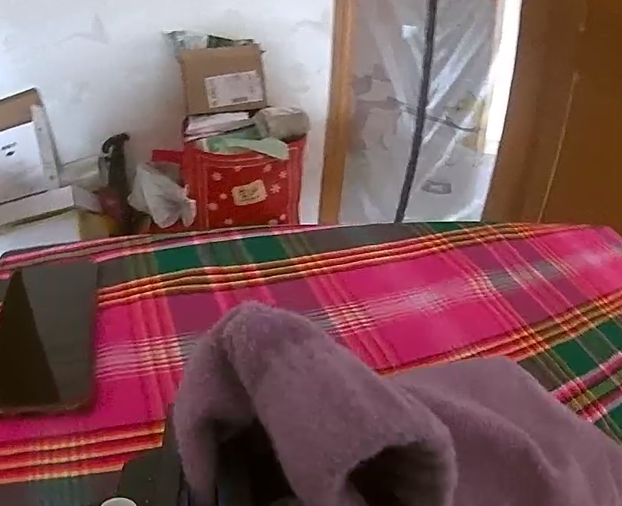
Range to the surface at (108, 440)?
The estimated depth of the surface at (108, 440) from the camera is 23cm.
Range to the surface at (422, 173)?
The estimated depth of the surface at (422, 173) from the camera is 186cm.
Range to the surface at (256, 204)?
The estimated depth of the surface at (256, 204) from the camera is 110cm.
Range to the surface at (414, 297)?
The estimated depth of the surface at (414, 297) from the camera is 39cm.
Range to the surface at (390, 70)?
The estimated depth of the surface at (390, 70) from the camera is 160cm.
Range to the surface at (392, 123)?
The estimated depth of the surface at (392, 123) from the camera is 171cm.
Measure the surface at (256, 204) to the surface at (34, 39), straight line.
The surface at (256, 204) and the surface at (34, 39) are 73cm apart.
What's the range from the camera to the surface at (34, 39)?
From the lens, the surface at (34, 39) is about 99cm away.
